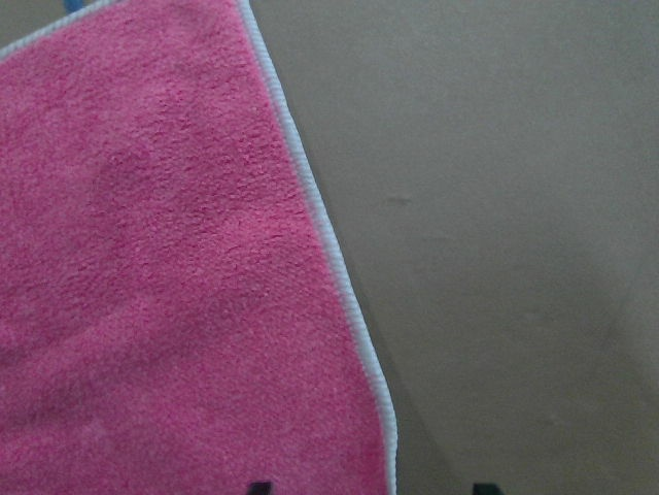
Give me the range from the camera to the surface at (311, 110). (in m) Depth: 0.193 m.
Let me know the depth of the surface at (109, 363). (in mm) About 191 mm.
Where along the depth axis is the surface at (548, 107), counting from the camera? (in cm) Looks like 17.8 cm.
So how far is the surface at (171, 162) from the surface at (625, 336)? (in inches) Around 7.2 in.
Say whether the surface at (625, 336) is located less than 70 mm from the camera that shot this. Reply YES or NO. NO
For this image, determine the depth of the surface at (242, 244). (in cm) I'd estimate 18.6 cm.
